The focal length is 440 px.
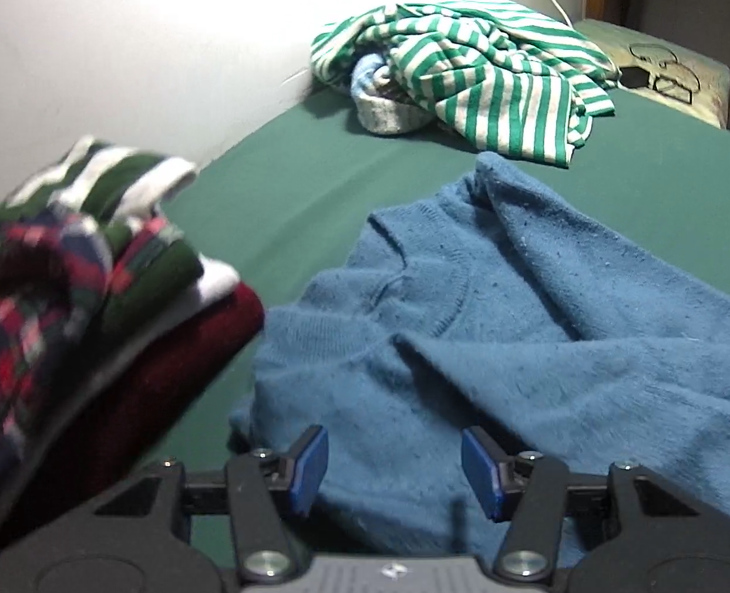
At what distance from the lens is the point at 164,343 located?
0.22 m

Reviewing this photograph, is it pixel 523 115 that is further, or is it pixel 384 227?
pixel 523 115

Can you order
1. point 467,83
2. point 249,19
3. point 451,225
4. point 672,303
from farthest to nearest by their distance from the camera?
point 249,19, point 467,83, point 451,225, point 672,303

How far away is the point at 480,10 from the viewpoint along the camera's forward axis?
0.38 m

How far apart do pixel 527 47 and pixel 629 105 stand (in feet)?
0.45

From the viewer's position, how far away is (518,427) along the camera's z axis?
0.18 metres

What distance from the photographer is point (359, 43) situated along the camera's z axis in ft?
1.33

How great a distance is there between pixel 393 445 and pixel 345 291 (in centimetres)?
10.6

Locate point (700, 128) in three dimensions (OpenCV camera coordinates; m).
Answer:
(0.377, -0.204, 0.365)

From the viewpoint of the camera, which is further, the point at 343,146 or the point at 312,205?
the point at 343,146

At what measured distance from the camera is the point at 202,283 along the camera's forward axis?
241mm

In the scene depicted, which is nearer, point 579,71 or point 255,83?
point 579,71

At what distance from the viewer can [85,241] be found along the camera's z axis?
18.0 centimetres

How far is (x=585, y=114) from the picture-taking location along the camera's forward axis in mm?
382

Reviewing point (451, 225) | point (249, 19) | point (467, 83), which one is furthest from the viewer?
point (249, 19)

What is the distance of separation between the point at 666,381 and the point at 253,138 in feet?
1.48

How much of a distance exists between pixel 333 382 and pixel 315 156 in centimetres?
25.4

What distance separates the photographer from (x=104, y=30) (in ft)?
0.95

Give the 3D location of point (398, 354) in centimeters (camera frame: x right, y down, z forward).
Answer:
(1.8, 3.1, 23.7)

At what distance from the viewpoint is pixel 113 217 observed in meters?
0.22

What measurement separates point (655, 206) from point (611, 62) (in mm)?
256

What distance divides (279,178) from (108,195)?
0.19 meters

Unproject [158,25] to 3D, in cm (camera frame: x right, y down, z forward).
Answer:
(-20.4, -26.5, 33.0)
